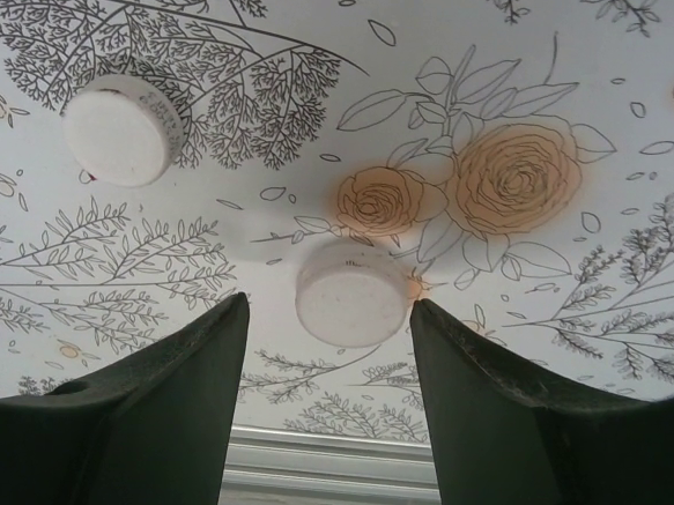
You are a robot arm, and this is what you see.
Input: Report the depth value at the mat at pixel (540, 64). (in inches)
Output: ~4.6 inches
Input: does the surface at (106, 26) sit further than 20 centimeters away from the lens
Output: no
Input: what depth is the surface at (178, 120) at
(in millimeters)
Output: ~129 millimeters
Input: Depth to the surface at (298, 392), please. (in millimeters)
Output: ~209 millimeters
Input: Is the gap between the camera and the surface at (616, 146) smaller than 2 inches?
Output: no
